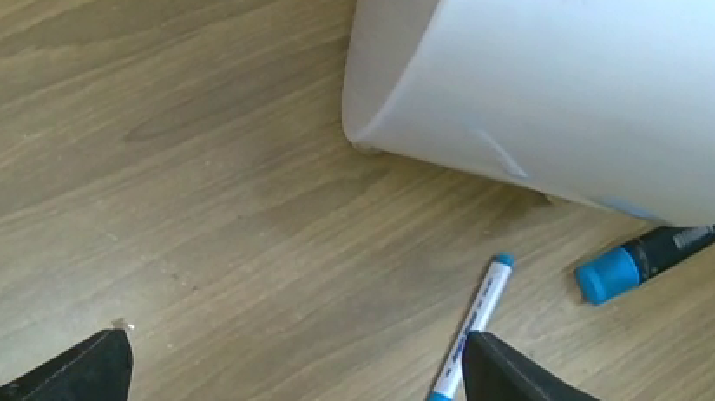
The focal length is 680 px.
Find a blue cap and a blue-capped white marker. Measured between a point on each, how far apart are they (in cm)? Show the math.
Blue cap: pixel (610, 273), depth: about 41.4 cm
Blue-capped white marker: pixel (490, 290), depth: about 40.5 cm
Difference in the image plane: about 7.7 cm
Depth difference = 41.4 - 40.5 = 0.9 cm
Straight-line distance = sqrt(difference in the image plane^2 + depth difference^2) = sqrt(7.7^2 + 0.9^2) = 7.8 cm
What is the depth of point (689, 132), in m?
0.23
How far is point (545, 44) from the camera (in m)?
0.21
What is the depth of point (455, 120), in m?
0.26
